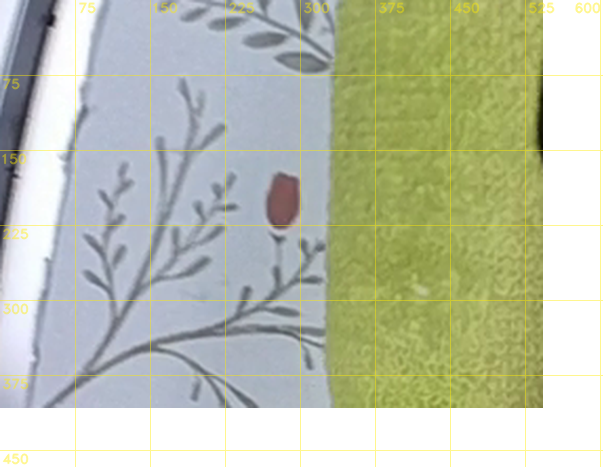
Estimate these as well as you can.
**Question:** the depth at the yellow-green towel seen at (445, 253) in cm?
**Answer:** 7.4 centimeters

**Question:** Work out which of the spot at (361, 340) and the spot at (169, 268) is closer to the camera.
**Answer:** the spot at (361, 340)

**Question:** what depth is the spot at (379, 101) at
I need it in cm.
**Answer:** 7.7 centimeters

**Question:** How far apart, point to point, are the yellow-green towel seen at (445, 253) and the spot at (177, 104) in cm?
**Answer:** 5.5 centimeters

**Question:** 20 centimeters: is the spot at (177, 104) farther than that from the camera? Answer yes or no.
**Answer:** no

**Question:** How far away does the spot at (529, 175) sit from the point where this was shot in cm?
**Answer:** 7.2 centimeters

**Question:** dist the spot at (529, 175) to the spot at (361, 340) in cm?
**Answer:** 2.7 centimeters

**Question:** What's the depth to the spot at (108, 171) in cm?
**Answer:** 11.6 centimeters

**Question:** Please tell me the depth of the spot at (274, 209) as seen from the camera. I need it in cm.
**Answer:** 11.1 centimeters

